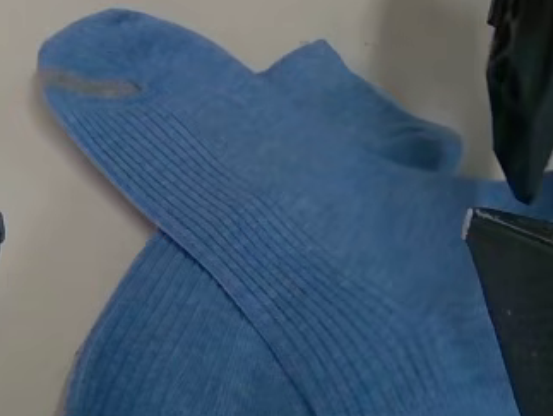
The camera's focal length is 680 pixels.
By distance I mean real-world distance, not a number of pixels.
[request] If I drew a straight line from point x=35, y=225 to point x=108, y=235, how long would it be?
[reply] It comes to 2 cm.
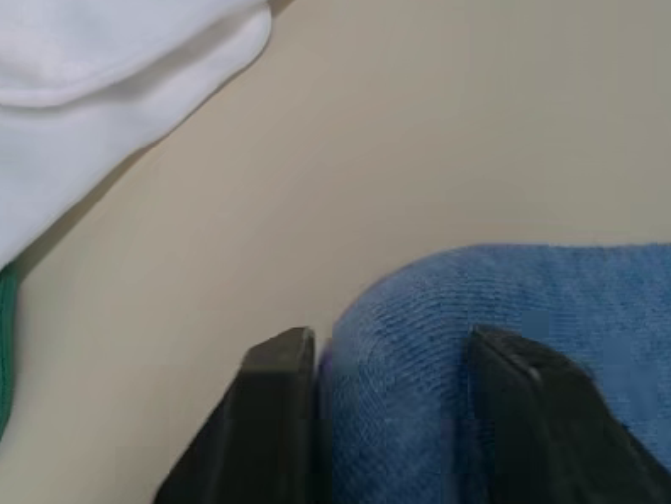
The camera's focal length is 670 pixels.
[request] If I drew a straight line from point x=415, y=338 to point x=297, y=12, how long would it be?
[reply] It comes to 13 cm.
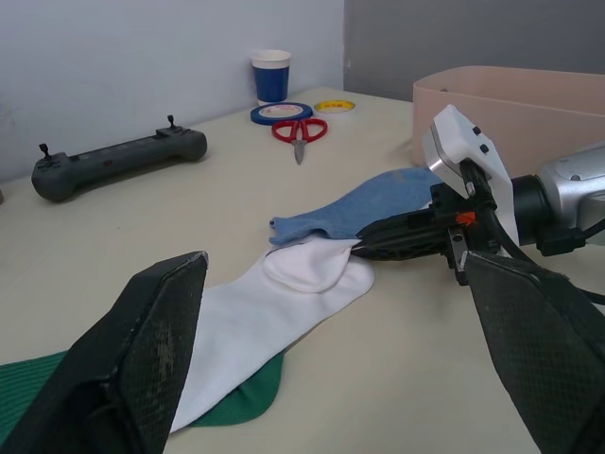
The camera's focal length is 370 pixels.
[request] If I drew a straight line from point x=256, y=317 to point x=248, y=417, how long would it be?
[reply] It comes to 6 cm.
